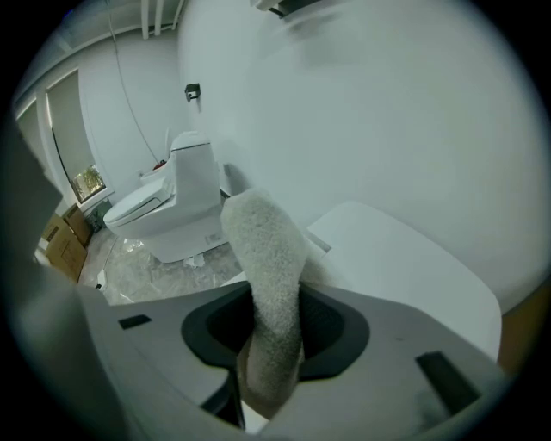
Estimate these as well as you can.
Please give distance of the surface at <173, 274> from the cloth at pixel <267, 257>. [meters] ~0.882 meters.
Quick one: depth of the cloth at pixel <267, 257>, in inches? ~3.7 inches.
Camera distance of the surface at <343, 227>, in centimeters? ~19.1 centimeters.
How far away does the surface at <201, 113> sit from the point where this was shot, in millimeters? ~898 millimeters.
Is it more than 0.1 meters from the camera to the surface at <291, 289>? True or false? False.
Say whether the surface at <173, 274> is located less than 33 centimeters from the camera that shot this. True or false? False.
